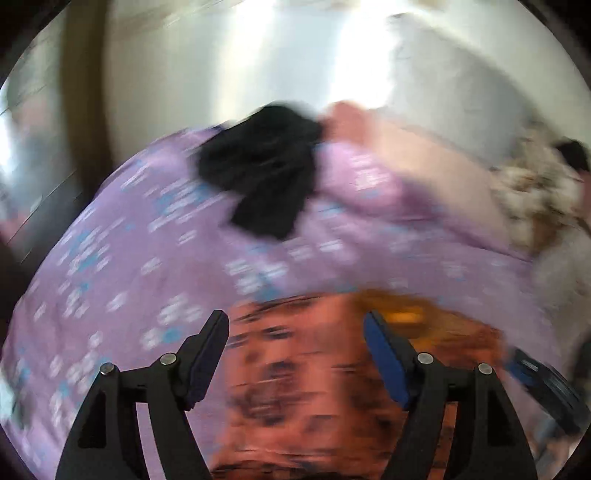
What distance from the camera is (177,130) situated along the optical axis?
0.691 meters

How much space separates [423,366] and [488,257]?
625mm

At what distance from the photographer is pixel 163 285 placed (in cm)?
28.3

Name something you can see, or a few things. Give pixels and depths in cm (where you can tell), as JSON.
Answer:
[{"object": "black garment", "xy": [262, 170], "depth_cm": 39.5}, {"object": "brown-and-white patterned cloth", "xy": [536, 191]}, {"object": "purple flowered bedsheet", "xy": [129, 240], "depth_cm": 32.1}]

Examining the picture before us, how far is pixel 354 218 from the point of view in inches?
17.55

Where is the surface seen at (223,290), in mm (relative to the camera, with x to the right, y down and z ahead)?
(-98, 51, 299)

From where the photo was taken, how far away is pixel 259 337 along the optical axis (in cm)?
24.8

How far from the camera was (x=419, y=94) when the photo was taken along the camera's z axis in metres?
0.409

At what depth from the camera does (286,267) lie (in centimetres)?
34.2

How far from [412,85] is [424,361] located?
2.057 feet

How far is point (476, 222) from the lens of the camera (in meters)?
0.435

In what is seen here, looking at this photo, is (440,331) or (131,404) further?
(440,331)

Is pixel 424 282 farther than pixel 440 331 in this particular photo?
Yes

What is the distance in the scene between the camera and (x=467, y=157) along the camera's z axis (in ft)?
1.520

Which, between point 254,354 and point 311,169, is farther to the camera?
point 311,169

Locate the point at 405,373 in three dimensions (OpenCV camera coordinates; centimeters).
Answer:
(3.9, 4.3, 6.6)

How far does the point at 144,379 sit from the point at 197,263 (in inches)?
10.96

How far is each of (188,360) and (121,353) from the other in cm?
23.9
